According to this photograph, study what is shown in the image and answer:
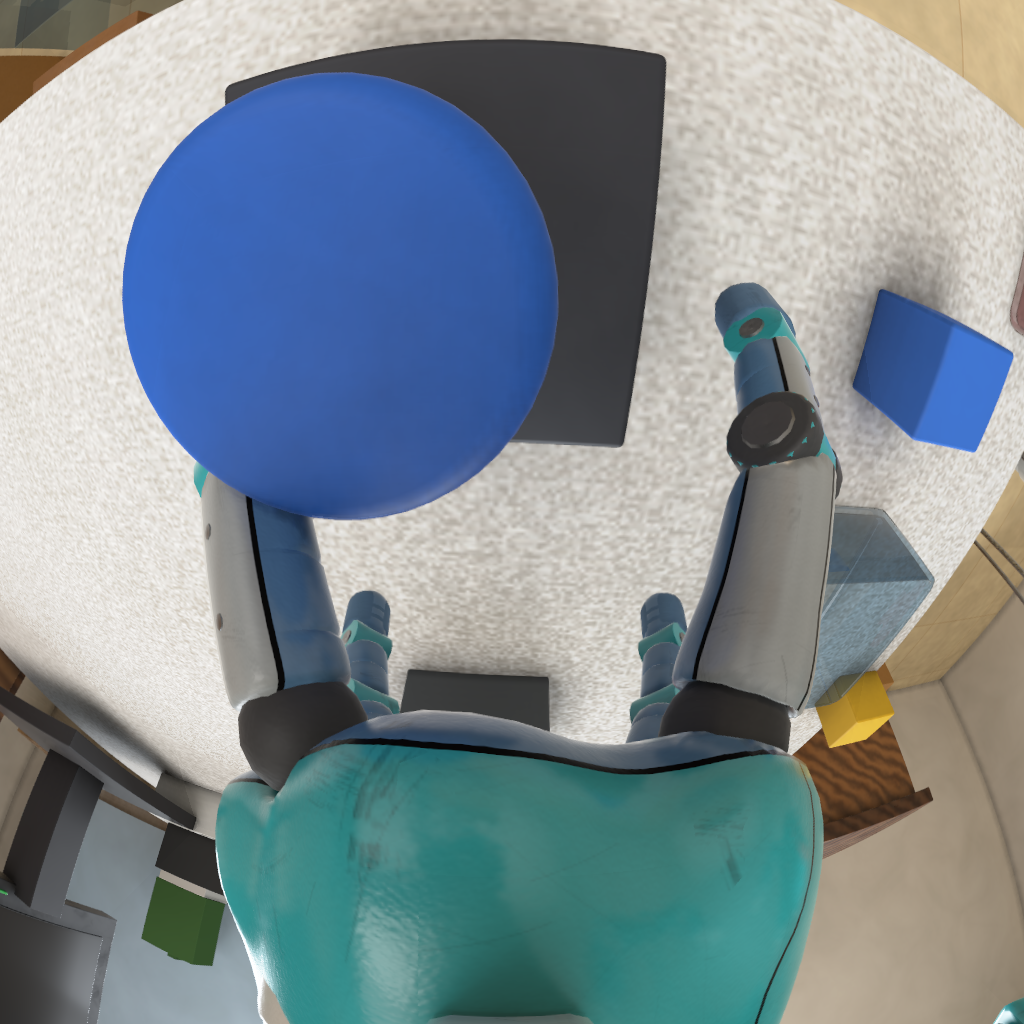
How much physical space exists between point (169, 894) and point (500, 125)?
6.532ft

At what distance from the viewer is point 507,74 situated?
65 mm

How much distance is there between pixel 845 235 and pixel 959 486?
0.191m

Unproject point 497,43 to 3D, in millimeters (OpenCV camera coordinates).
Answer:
(-3, -95, 60)

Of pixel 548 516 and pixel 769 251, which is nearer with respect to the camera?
pixel 769 251

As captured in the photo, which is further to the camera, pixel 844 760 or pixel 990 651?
pixel 990 651

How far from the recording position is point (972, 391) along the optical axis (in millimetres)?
115

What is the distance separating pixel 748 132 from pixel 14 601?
2.581ft

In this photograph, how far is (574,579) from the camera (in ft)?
0.821

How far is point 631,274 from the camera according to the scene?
0.302ft

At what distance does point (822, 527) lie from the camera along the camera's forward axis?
0.163ft

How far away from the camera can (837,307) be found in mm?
150

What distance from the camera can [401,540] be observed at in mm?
237

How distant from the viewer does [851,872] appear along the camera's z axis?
1.209 meters

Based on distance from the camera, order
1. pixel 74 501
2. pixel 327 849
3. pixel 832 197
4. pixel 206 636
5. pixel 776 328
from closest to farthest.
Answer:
pixel 327 849
pixel 776 328
pixel 832 197
pixel 74 501
pixel 206 636

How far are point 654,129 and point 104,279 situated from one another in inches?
9.46

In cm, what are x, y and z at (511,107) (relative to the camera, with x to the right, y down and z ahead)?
(0.0, -8.3, 7.0)

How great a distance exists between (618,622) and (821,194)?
0.249 metres

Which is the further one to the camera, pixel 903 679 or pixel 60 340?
pixel 903 679

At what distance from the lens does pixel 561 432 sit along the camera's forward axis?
11.8 centimetres

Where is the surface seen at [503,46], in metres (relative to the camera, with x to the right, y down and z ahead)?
(-0.002, -0.094, 0.061)

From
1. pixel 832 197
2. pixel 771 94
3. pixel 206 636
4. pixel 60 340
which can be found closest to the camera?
pixel 771 94

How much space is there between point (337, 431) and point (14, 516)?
47.0 cm
